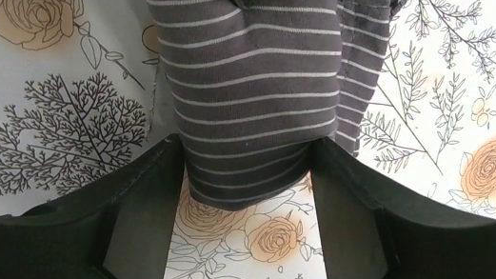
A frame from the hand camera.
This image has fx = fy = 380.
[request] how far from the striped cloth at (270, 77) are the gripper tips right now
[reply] About 4.2 centimetres.
